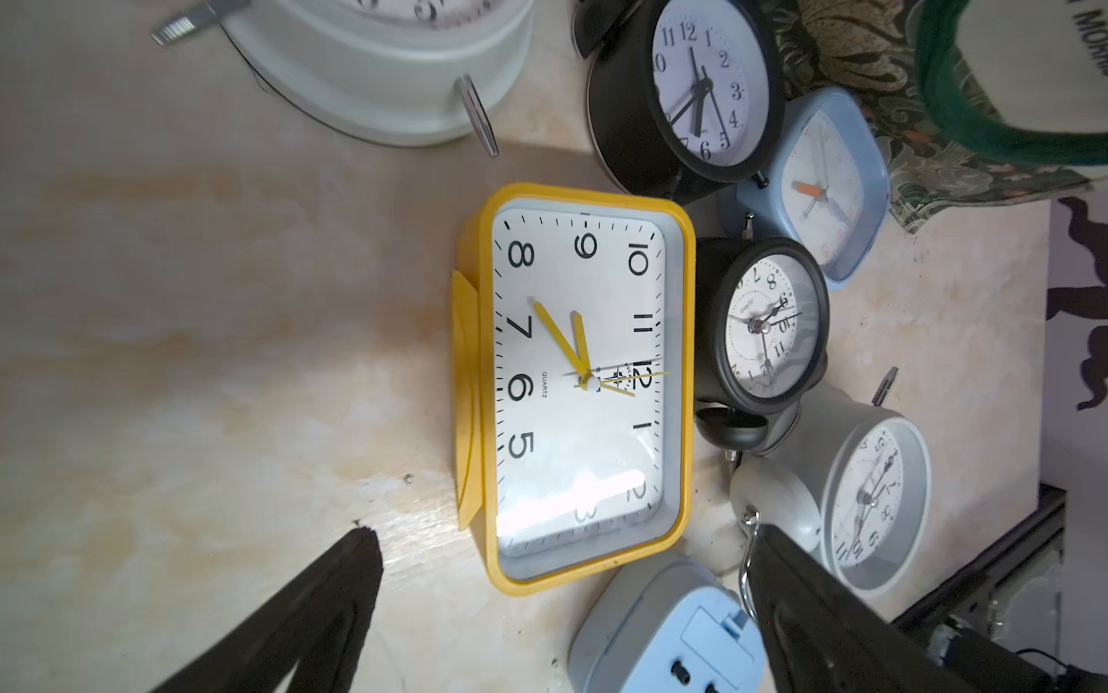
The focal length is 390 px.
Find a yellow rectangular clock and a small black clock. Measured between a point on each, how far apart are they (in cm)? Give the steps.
Yellow rectangular clock: pixel (571, 301), depth ≈ 15.2 cm
Small black clock: pixel (687, 102), depth ≈ 16.7 cm
Difference in the image plane ≈ 9.5 cm
Depth difference = 16.7 − 15.2 = 1.5 cm
Distance = √(difference in the image plane² + depth difference²) = √(9.5² + 1.5²) = 9.6 cm
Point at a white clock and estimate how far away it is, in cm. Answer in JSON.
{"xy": [837, 482], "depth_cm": 20.1}
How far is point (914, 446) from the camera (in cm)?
23.3
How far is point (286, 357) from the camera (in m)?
0.14
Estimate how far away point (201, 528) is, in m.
0.13
